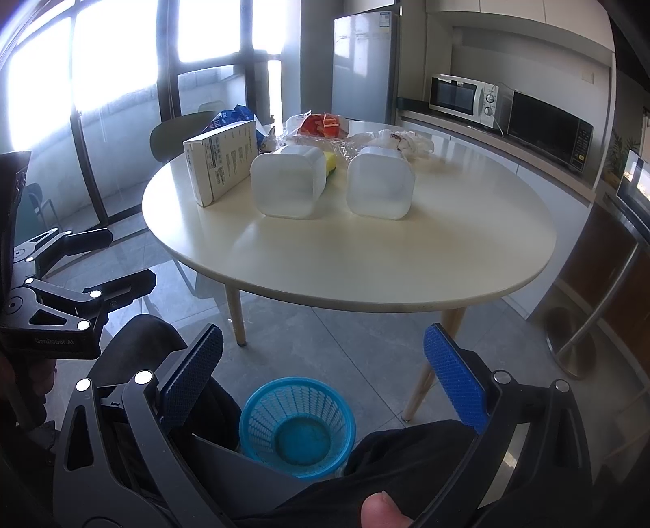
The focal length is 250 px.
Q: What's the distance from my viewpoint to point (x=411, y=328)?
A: 97 cm
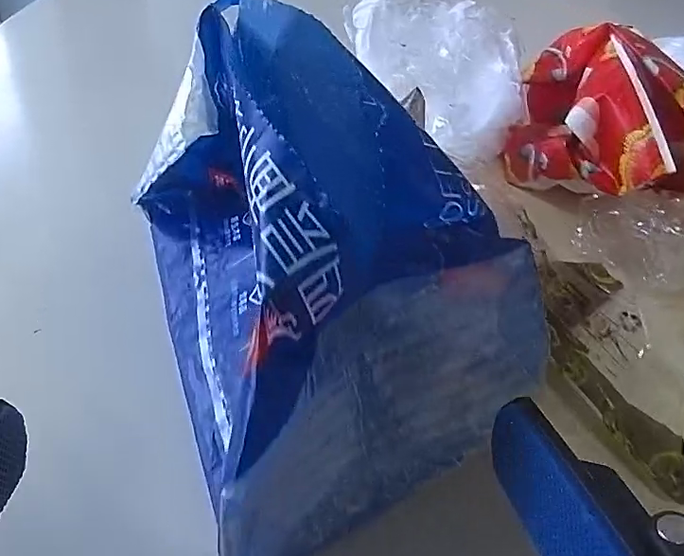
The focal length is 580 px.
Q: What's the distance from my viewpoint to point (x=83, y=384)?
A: 16 cm
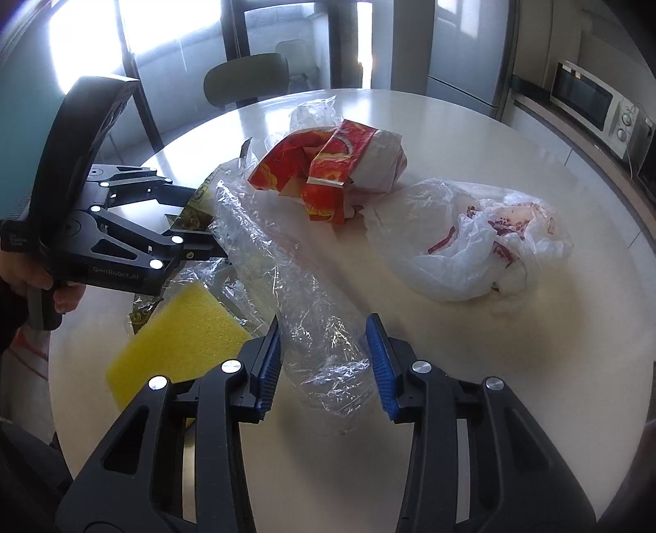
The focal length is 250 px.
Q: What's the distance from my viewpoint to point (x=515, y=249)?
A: 11 cm
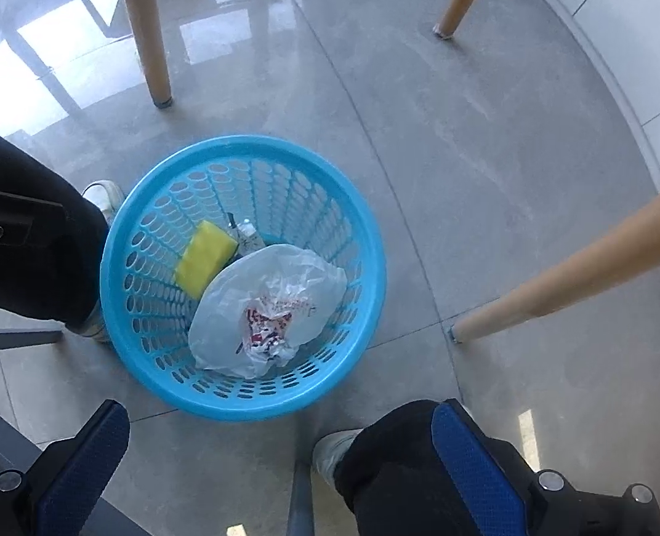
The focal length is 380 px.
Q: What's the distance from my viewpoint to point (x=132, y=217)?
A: 33 cm
